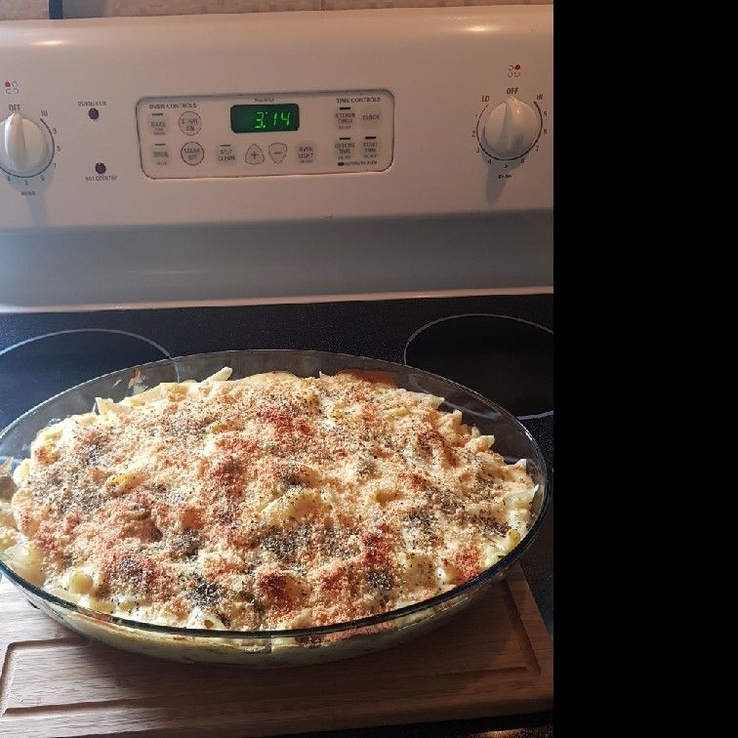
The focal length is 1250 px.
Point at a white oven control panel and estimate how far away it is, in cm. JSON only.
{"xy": [266, 135], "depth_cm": 123.0}
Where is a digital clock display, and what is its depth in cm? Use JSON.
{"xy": [265, 118], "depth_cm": 122.3}
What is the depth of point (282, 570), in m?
0.928
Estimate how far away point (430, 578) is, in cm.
93.8
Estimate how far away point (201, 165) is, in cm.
123.2
